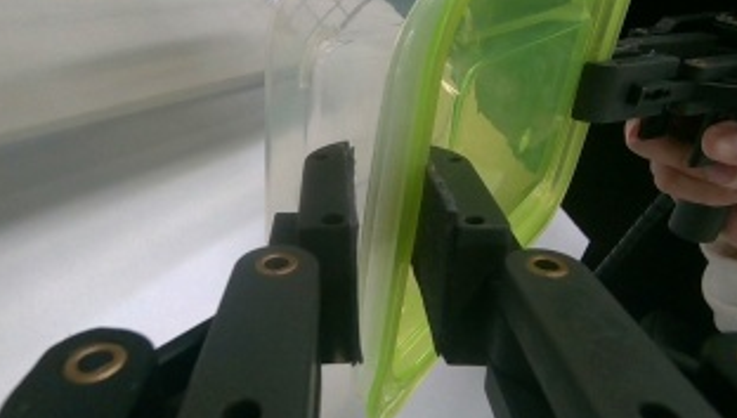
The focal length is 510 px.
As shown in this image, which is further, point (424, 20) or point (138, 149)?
point (138, 149)

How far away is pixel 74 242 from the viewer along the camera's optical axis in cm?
24.8

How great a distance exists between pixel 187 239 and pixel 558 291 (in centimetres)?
25.1

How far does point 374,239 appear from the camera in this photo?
0.351 feet

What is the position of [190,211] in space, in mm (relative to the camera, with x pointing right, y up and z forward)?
(-105, -1, 298)

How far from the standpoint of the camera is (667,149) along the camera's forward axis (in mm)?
256

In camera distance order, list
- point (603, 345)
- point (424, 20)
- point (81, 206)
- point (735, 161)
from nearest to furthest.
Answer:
1. point (603, 345)
2. point (424, 20)
3. point (735, 161)
4. point (81, 206)

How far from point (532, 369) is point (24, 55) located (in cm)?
30.3

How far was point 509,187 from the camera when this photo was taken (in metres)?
0.22

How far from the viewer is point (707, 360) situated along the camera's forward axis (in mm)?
63

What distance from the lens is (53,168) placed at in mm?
259

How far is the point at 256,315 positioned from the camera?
2.55 inches

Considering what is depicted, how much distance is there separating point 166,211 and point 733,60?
27.9 centimetres

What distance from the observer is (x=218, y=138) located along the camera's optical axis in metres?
0.34

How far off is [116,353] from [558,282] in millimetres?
59

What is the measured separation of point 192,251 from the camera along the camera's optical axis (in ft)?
0.94

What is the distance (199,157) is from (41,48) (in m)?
0.10

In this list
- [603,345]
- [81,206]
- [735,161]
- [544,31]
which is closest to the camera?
[603,345]

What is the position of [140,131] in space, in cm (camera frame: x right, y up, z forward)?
(-13.8, 4.7, 30.4)

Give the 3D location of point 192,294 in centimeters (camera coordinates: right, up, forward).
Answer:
(-9.5, -4.6, 27.3)

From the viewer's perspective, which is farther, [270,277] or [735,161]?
[735,161]

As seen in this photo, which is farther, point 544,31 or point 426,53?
point 544,31
